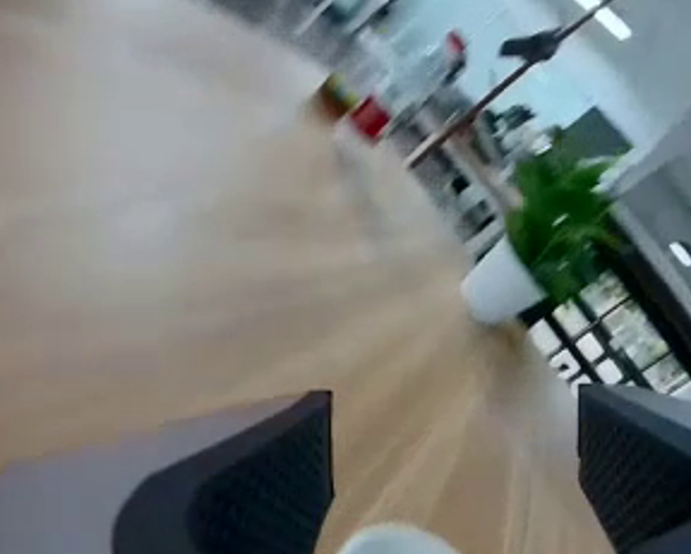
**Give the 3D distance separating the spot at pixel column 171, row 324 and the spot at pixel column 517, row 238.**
My estimate is 37.5 centimetres.

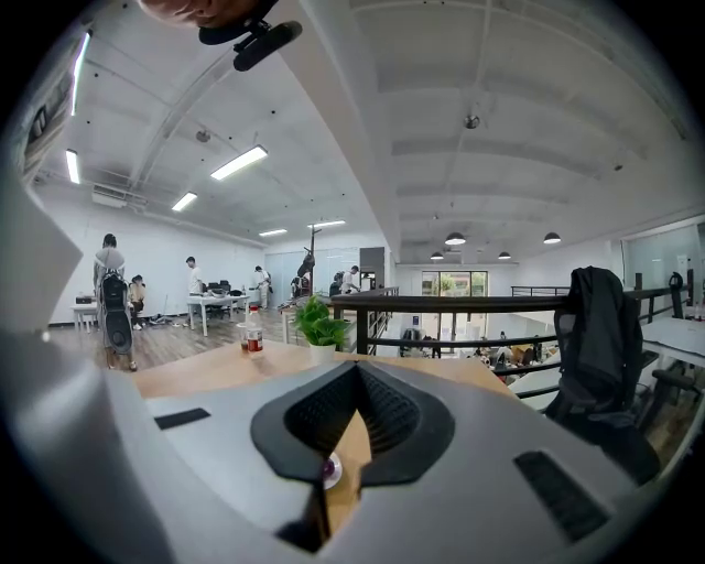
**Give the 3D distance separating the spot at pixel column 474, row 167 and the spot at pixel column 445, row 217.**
My estimate is 218.0 centimetres.

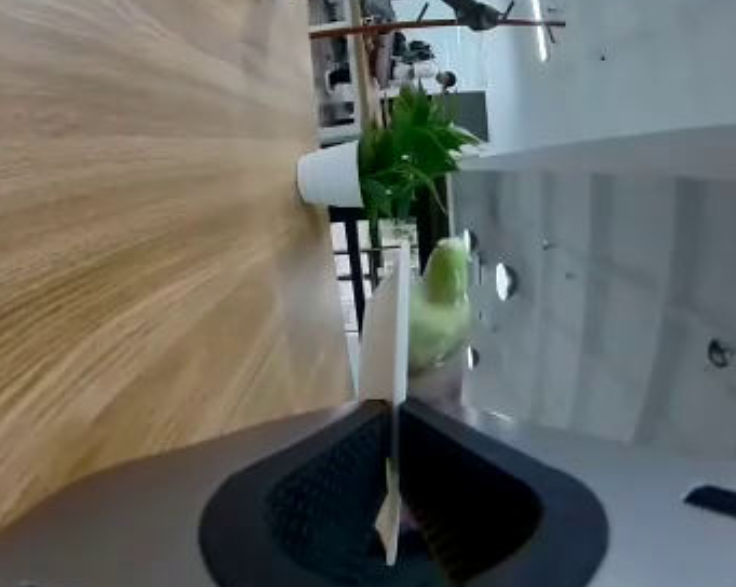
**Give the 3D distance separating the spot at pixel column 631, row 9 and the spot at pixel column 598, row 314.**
My estimate is 385.1 centimetres.

